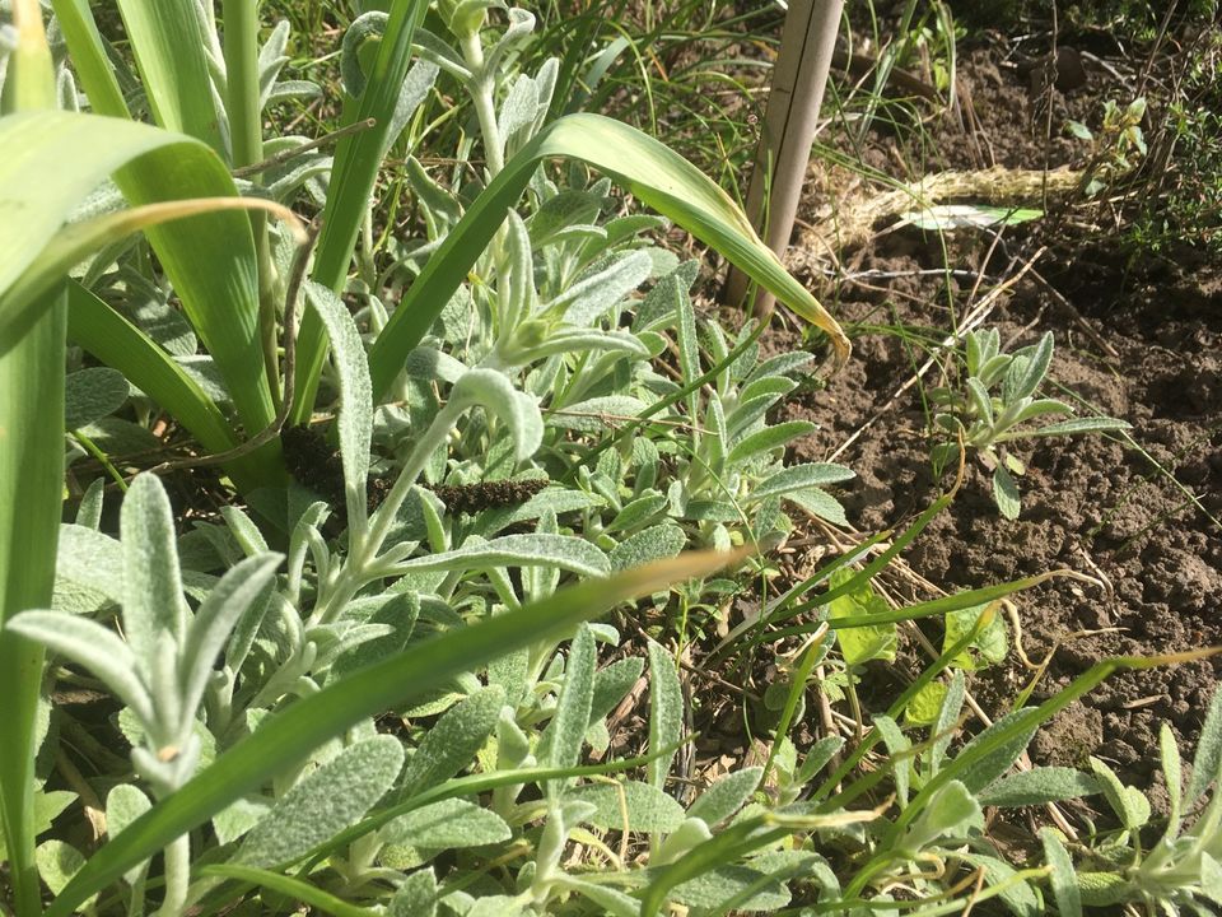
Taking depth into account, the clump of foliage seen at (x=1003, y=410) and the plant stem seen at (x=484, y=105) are 29.1 cm apart.
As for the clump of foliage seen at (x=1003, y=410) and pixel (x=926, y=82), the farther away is pixel (x=926, y=82).
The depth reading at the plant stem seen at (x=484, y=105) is 68.3 cm.
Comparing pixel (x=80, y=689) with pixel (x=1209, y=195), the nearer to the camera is pixel (x=80, y=689).
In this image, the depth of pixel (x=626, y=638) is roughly 68.9 cm.
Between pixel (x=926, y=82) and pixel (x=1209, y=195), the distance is 19.6 cm.
